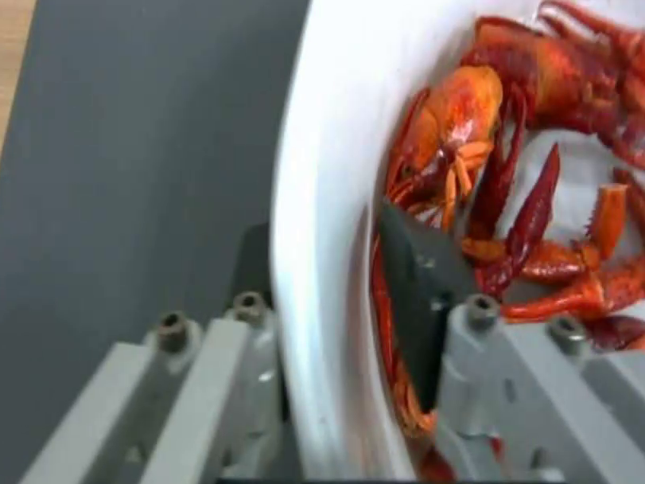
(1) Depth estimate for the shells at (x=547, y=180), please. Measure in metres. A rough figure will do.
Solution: 0.16
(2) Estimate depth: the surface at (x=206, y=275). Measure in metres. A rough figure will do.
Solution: 0.17
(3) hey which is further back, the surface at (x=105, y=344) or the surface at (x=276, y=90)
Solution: surface at (x=276, y=90)
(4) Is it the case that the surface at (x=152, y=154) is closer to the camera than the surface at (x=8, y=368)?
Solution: no
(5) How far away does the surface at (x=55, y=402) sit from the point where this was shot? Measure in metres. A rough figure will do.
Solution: 0.14
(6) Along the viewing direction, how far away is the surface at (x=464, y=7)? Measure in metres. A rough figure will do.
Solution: 0.16
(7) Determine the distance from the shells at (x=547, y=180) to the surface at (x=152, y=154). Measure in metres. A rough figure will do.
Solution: 0.17
